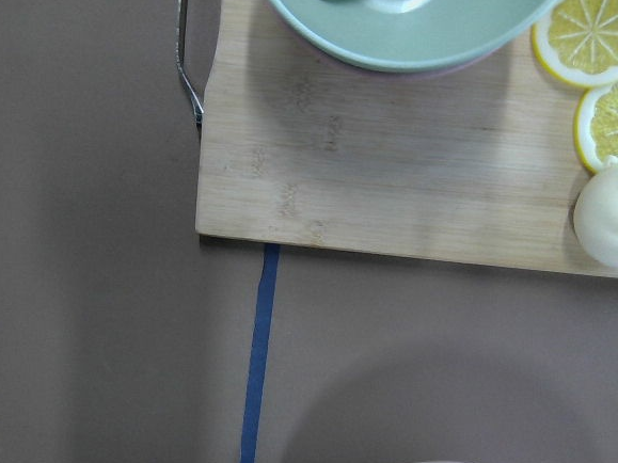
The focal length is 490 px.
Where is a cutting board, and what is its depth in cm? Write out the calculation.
Pixel: (455, 166)
Opposite edges: (206, 113), (573, 152)
Size in pixels = sqrt((573 - 206)^2 + (152 - 113)^2) = 369 px
Actual size: about 20.0 cm
Distance = focal length * actual size / size in pixels = 490 * 20.0 / 369 = 26.6 cm
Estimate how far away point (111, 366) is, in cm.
30.6
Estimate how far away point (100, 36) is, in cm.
28.0
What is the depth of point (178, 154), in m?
0.287
